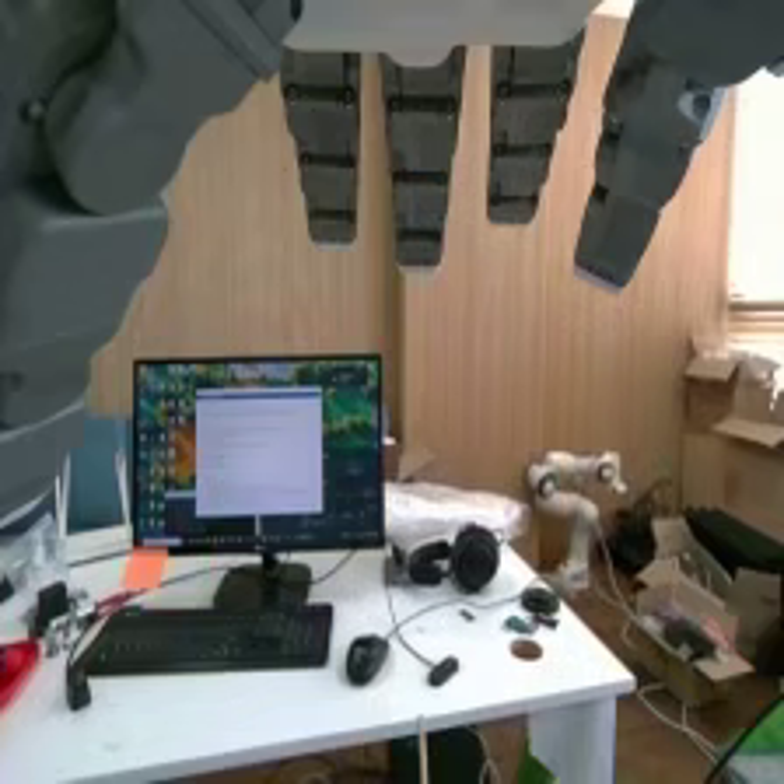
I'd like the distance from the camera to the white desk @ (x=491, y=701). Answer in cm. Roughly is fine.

76 centimetres

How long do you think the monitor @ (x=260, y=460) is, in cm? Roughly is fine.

53 centimetres

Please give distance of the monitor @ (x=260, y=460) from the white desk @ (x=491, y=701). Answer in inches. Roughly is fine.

23 inches

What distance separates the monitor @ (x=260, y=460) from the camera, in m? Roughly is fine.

1.03 metres

